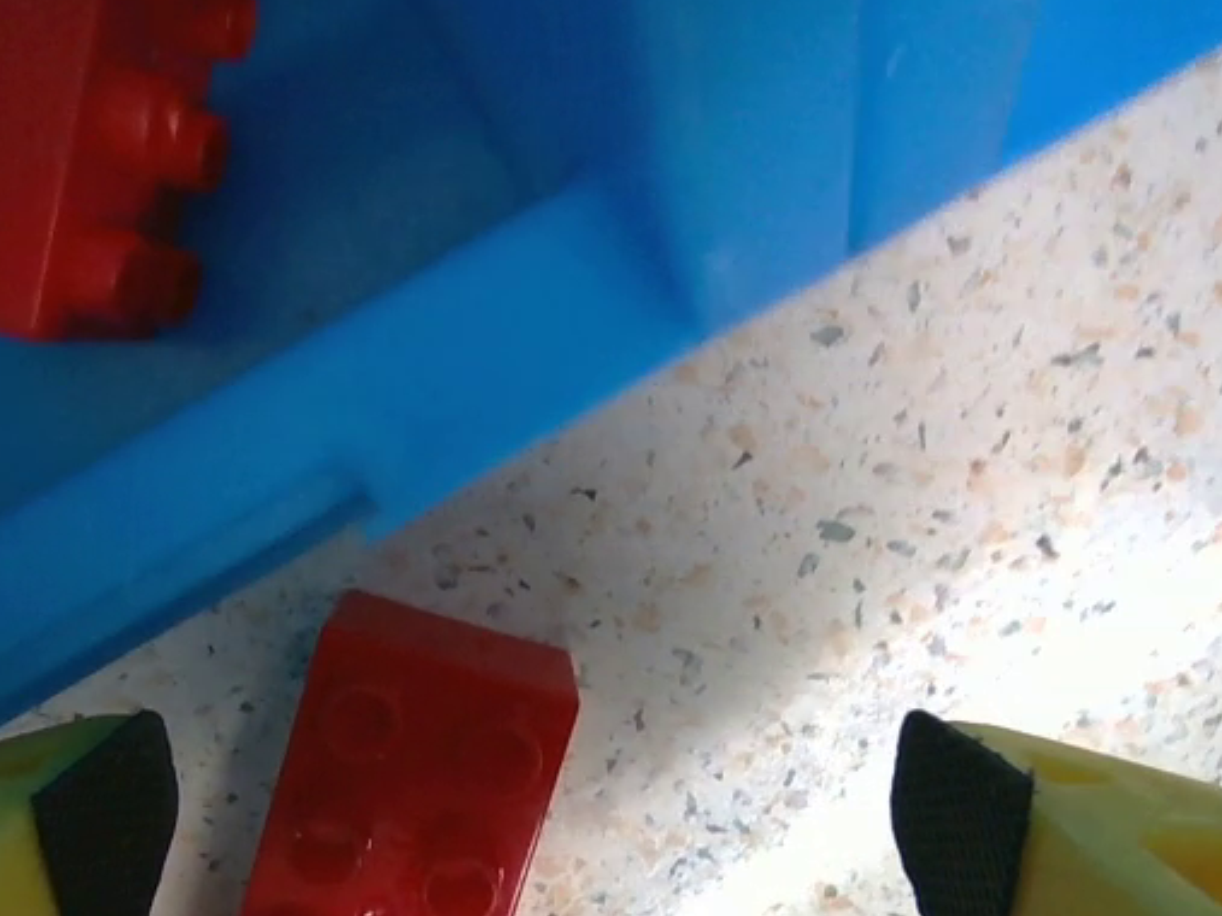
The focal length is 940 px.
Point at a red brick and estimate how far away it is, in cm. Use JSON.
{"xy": [401, 811], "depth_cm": 10.9}
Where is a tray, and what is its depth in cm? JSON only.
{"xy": [473, 401], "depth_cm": 7.5}
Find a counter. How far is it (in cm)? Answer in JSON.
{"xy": [955, 521], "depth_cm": 12.7}
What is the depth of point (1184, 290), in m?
0.13
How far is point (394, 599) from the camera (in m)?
0.13
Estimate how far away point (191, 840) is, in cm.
12.9
